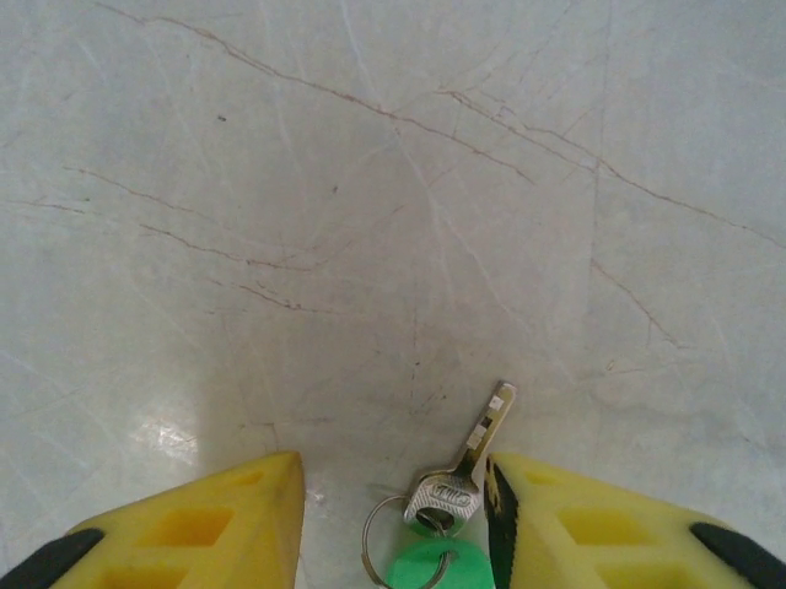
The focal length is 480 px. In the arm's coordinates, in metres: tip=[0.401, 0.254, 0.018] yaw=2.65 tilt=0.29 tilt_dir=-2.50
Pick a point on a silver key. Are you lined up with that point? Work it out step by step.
Silver key: at (446, 496)
Spot straight below the gripper: (393, 472)
Offset right in the image ≈ 0.010 m
Offset up in the image ≈ -0.006 m
Image right, in the arm's axes = (cos(yaw), sin(yaw)) = (cos(2.65), sin(2.65)) = (-0.882, 0.472)
Image up, in the arm's axes = (-sin(yaw), cos(yaw)) = (-0.472, -0.882)
Move = offset right × image right + offset up × image up = 0.010 × (-0.882, 0.472) + (-0.006) × (-0.472, -0.882) = (-0.006, 0.010) m
New position = tip + move = (0.401, 0.254) + (-0.006, 0.010) = (0.395, 0.264) m
Distance to move = √((-0.006)² + 0.010²) = 0.012 m
Lined up (within 0.02 m)? 0.012 < 0.02, so yes
